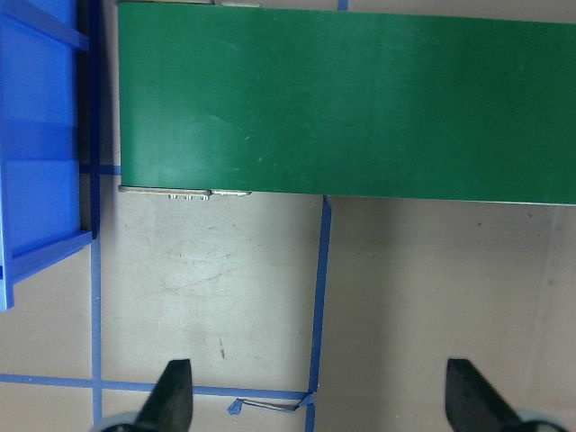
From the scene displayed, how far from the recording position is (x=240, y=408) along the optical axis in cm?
46.6

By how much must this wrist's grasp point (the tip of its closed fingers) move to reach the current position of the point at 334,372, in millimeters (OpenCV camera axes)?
(36, 113, 300)

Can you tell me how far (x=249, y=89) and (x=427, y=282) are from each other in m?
0.270

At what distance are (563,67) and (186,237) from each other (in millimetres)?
376

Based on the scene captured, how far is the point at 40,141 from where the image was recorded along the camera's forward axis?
34.9cm

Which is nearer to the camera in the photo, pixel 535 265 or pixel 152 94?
pixel 152 94

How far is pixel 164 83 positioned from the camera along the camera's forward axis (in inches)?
13.62

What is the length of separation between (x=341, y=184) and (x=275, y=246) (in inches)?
4.57

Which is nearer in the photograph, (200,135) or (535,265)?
(200,135)

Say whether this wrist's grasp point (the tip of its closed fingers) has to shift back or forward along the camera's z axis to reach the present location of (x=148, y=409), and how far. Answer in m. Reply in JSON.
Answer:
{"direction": "back", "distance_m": 0.047}

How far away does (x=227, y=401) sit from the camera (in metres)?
0.465

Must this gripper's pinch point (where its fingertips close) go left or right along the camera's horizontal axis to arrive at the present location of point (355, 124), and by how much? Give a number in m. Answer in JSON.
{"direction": "right", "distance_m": 0.042}

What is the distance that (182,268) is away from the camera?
1.449 ft

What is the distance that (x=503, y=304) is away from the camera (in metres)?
0.449

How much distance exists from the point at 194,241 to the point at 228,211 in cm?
4.8

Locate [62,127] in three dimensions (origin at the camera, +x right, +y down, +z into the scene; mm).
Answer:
(-210, -83, 383)

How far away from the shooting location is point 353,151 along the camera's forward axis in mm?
355

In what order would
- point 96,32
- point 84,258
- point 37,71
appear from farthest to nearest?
point 84,258 > point 96,32 > point 37,71

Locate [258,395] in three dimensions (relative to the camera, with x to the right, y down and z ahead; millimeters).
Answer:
(-35, 198, 464)

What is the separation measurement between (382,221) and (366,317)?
10.5 cm

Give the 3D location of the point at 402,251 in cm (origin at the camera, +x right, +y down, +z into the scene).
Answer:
(11.8, 3.6, 43.9)

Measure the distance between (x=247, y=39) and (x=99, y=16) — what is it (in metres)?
0.168

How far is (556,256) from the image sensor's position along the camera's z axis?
44.1 centimetres

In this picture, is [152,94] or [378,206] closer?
[152,94]

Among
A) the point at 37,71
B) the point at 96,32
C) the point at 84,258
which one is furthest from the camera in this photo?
the point at 84,258

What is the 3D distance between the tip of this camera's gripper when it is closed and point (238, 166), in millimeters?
227

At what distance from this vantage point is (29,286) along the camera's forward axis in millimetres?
444
